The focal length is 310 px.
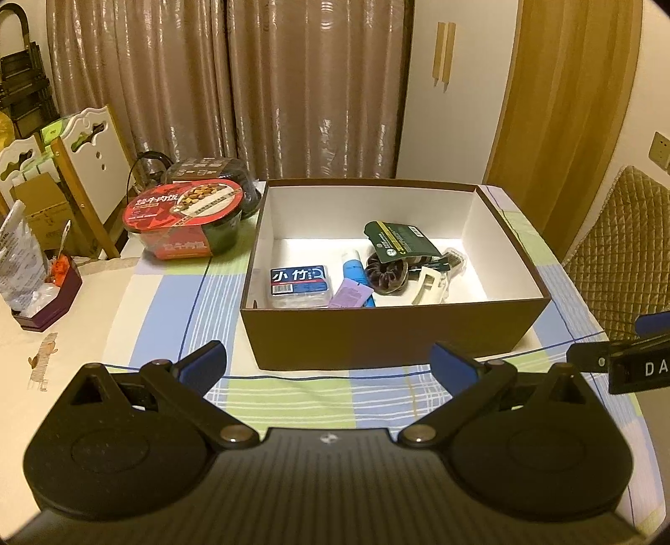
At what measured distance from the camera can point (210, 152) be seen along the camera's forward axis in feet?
4.733

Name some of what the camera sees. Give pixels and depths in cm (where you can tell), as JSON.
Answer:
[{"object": "blue tube", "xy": [355, 268], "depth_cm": 44.1}, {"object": "brown box", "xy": [376, 330], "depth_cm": 29.9}, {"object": "green card pack", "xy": [399, 240], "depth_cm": 45.0}, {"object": "quilted chair", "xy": [619, 256]}, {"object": "cream hair clip", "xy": [431, 284], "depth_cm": 42.2}, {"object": "dark scrunchie", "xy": [385, 274], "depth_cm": 42.8}]

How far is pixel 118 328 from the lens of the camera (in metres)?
0.375

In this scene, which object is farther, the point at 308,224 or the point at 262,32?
the point at 262,32

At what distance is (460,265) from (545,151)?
520 millimetres

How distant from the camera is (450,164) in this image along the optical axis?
922 mm

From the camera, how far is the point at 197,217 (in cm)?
41.5

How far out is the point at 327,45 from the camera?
112.2cm

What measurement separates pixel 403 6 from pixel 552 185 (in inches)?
38.10

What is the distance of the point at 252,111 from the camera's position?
52.17 inches

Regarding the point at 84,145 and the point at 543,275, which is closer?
the point at 543,275

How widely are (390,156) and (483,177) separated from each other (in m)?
0.837

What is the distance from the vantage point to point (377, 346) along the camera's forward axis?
320 mm

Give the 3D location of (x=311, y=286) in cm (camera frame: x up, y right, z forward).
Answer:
(-2.4, -2.3, 41.0)

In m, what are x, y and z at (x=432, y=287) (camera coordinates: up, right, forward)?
(-0.028, 0.142, 0.413)

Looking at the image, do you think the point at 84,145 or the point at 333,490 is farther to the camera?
the point at 84,145

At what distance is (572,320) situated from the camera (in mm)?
399

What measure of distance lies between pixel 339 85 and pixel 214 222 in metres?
1.157
